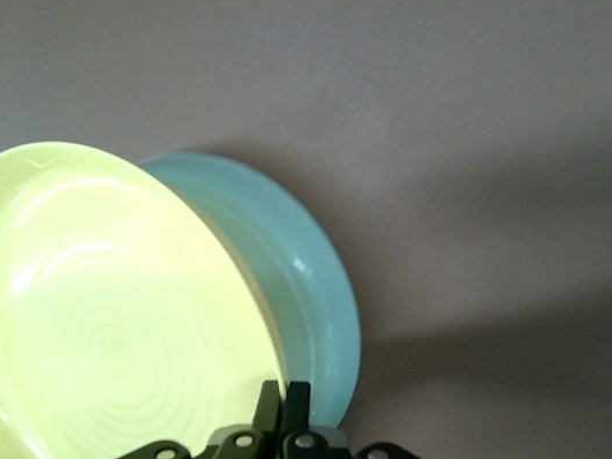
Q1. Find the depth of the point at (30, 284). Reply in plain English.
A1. Close to 7.7 in.

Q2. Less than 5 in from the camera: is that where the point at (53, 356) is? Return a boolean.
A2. false

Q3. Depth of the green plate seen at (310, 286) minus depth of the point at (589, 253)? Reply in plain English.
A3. The green plate seen at (310, 286) sits 1.6 in further back.

